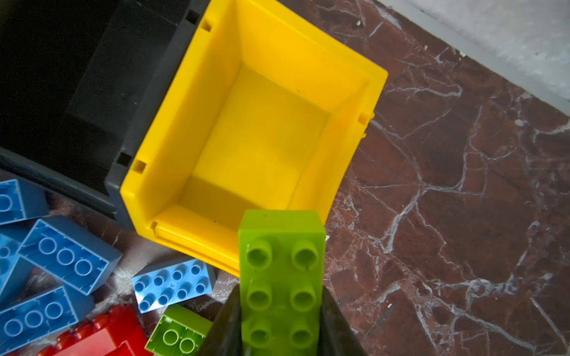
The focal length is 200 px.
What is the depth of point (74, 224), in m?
0.18
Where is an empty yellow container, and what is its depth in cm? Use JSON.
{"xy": [173, 129], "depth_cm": 12.5}
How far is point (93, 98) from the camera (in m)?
0.18
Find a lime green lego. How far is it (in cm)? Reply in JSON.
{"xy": [282, 262], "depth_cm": 7.0}
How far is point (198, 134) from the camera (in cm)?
16.6
